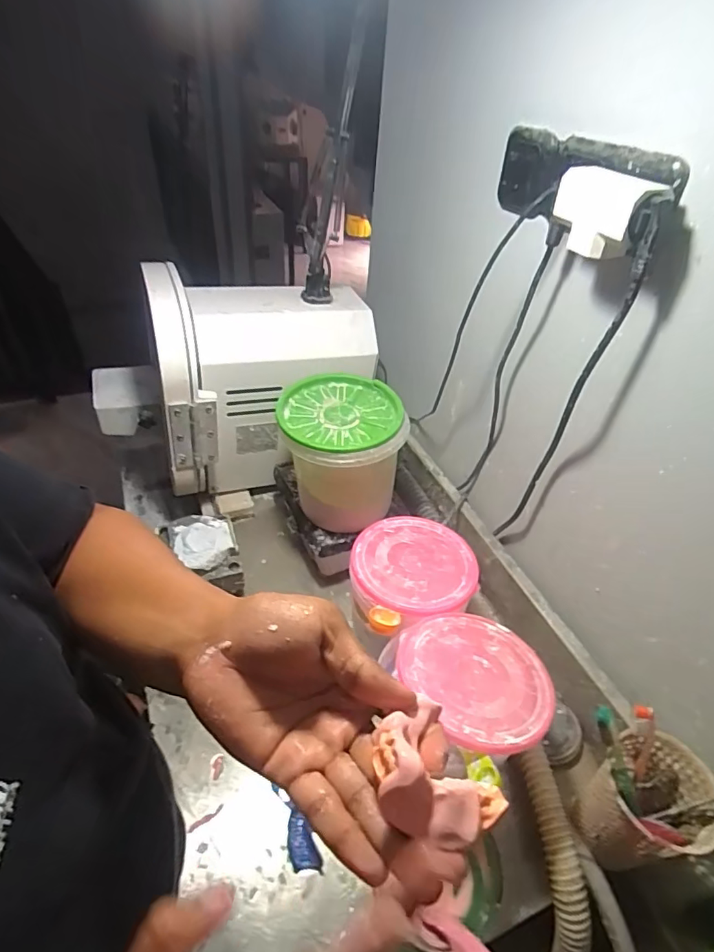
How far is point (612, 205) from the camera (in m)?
0.440
